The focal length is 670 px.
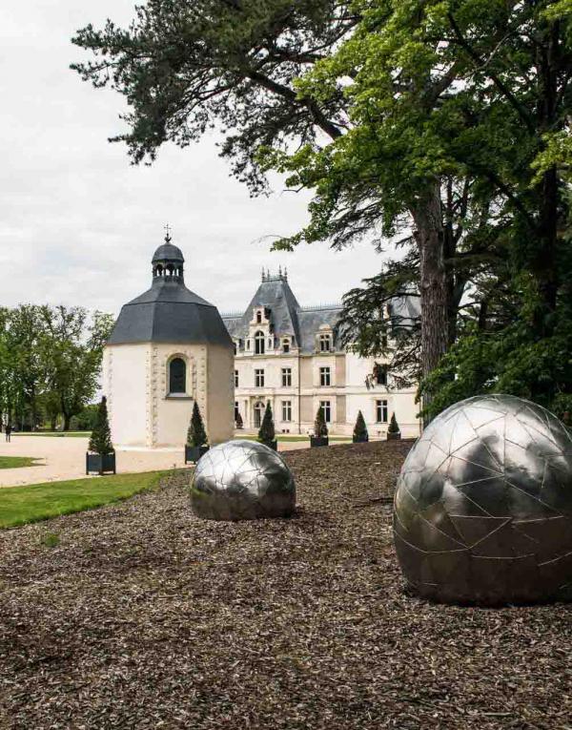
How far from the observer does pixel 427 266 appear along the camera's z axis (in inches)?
623

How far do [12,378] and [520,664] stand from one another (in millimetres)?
61487

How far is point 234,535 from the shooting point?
8766 millimetres

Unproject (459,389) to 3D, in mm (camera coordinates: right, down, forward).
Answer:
(2629, 375, 10172)

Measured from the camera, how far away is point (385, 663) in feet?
15.5

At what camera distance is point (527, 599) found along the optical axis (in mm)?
5539

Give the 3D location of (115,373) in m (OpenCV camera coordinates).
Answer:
(-8.65, 0.44, 34.22)

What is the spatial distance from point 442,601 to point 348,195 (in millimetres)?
10181

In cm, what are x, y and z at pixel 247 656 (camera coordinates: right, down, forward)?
(-28, 214, 496)

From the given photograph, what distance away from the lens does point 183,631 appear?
5.52 m

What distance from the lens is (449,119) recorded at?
31.9 ft

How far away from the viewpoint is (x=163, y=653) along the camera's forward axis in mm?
5027

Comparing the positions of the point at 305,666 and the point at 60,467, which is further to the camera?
the point at 60,467

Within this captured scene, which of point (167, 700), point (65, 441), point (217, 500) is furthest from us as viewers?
point (65, 441)

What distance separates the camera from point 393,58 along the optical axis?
8.73m

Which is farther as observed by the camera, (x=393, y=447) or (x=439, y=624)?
(x=393, y=447)

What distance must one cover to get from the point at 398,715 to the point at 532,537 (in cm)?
204

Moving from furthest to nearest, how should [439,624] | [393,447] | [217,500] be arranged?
[393,447] > [217,500] > [439,624]

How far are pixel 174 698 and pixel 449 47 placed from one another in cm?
900

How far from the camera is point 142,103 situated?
1502 centimetres

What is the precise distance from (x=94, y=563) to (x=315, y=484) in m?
7.07

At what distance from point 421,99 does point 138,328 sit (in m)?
25.2

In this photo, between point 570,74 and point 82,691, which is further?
point 570,74
